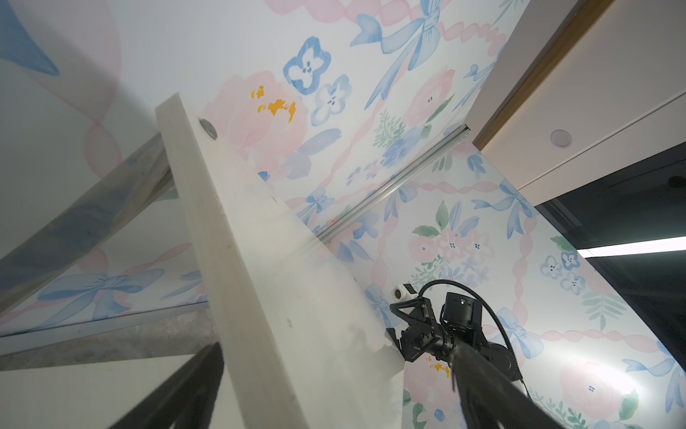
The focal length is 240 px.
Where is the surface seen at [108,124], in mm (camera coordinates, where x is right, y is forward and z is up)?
(-184, 192, 72)

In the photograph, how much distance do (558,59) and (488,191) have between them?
1.247 metres

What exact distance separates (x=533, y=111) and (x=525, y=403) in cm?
221.4

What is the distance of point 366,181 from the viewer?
0.705 m

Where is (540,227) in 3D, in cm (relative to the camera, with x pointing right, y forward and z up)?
(63.2, 74.8, -2.2)

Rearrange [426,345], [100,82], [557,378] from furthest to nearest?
[557,378] → [426,345] → [100,82]

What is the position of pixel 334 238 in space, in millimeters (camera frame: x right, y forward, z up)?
(-9, 847, -60)

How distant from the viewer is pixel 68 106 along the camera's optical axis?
0.169 metres

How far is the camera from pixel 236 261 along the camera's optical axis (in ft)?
0.292

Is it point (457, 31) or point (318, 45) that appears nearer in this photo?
point (318, 45)

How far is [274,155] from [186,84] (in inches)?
6.11

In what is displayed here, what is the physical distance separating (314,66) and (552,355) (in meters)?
0.924

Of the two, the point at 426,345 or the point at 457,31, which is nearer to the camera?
the point at 457,31

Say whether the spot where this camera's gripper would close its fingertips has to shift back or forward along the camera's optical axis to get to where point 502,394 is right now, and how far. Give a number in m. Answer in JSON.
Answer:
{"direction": "back", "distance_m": 0.026}

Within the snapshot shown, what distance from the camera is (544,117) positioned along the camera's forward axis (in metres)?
1.650

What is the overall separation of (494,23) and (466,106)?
27.8cm

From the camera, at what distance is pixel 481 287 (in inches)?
29.40

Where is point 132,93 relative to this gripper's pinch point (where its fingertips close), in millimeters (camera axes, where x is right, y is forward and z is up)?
(-159, 93, 143)

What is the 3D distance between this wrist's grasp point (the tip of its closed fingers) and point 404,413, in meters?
0.818

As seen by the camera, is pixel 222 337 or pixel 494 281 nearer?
pixel 222 337

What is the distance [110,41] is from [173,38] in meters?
0.038

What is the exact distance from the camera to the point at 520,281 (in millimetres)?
731

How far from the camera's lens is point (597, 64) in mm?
1276

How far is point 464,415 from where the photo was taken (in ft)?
0.282

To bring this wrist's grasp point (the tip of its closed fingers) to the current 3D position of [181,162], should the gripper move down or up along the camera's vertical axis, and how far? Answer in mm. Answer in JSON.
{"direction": "up", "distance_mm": 75}

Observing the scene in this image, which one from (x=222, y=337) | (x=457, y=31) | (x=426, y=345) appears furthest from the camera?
(x=426, y=345)

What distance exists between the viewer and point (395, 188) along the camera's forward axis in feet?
2.716
